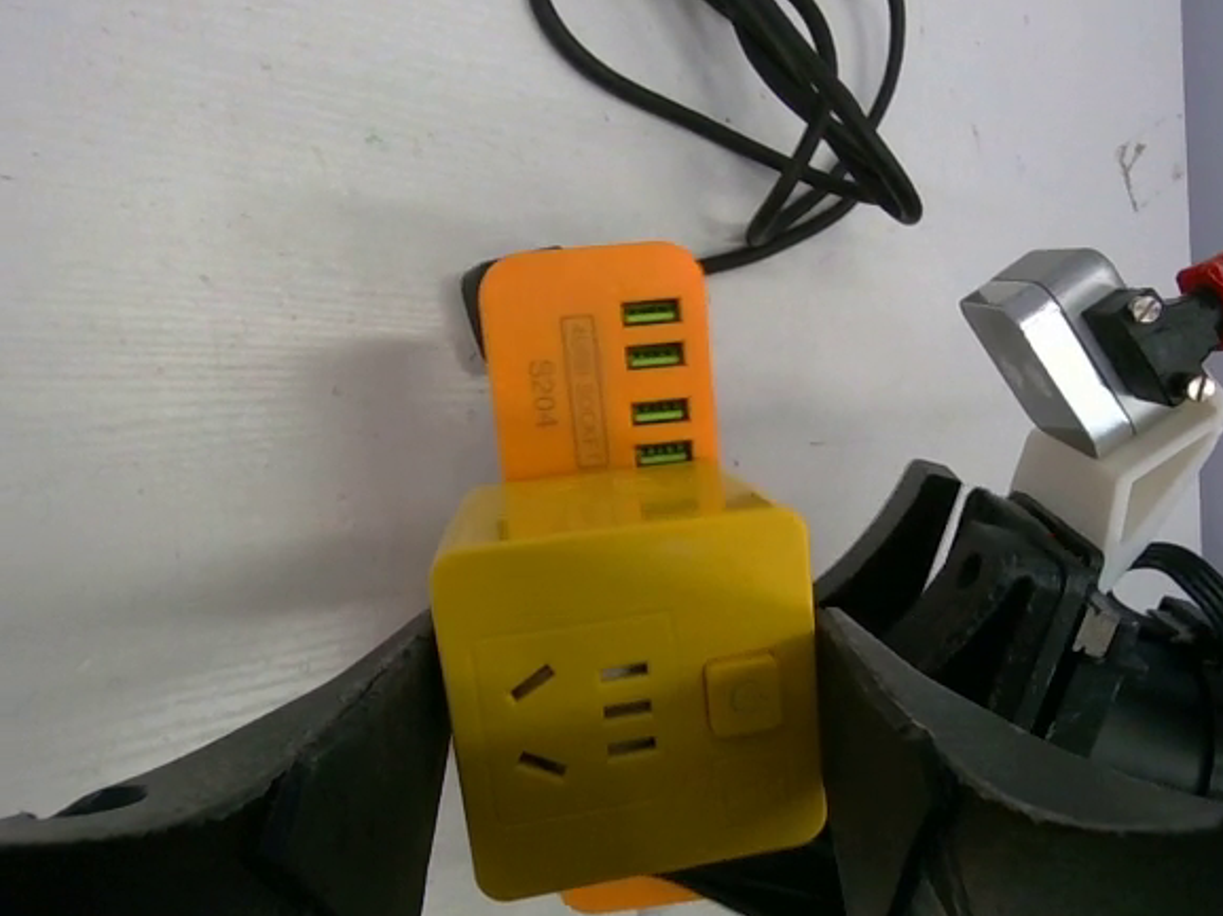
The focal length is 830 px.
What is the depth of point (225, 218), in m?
0.222
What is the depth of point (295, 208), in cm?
23.3
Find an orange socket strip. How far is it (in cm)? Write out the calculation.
Pixel: (597, 345)
Opposite edges: (490, 369), (709, 348)
Size in the image = √((709 - 490)² + (369 - 348)²) = 220 px
Physical size ≈ 4.5 cm
Distance from the camera = focal length · physical size / size in the image = 830 · 4.5 / 220 = 17.0 cm
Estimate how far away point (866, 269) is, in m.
0.378
